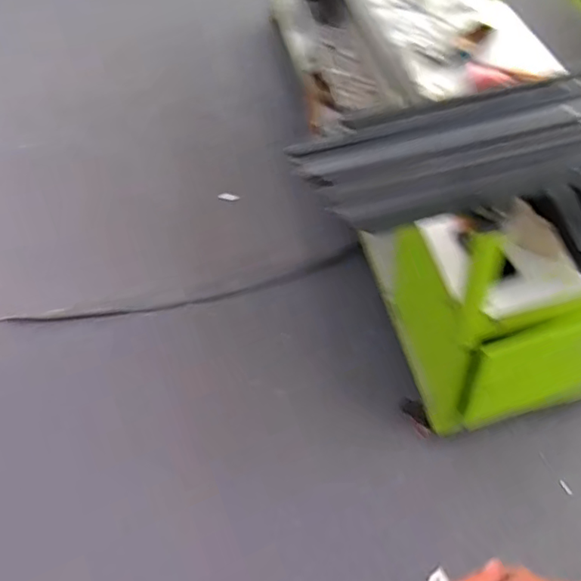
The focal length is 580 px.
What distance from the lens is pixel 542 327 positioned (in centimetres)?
109.8

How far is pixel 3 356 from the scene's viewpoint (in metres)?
2.068

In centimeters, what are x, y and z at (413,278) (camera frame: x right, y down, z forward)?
(28.0, -2.8, 127.0)

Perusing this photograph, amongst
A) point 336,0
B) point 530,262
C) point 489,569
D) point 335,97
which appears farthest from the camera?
point 336,0

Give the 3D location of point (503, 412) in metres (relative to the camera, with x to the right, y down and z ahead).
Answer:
(0.500, 0.285, 1.303)

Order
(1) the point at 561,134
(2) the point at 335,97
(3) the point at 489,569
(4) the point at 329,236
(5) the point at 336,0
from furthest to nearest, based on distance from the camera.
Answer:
(4) the point at 329,236
(5) the point at 336,0
(2) the point at 335,97
(1) the point at 561,134
(3) the point at 489,569

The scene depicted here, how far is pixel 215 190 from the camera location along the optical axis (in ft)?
7.723

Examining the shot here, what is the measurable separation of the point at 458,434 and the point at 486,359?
1.396 feet

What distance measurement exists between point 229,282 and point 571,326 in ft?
4.104

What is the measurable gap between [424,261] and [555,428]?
635 mm

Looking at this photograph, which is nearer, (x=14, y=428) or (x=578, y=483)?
(x=578, y=483)

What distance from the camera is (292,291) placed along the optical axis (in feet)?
6.608

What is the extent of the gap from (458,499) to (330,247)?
0.876m

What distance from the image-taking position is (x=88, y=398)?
2036mm

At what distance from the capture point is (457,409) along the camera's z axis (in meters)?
1.352

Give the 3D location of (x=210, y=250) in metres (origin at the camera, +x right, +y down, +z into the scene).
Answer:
(-0.299, -0.157, 2.292)

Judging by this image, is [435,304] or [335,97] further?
[335,97]

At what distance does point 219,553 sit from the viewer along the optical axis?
142.6 cm

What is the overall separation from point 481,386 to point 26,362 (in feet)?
5.041

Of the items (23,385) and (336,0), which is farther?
(23,385)

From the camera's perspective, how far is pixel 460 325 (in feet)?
3.746

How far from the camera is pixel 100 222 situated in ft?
7.542

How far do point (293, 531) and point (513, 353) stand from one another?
701mm
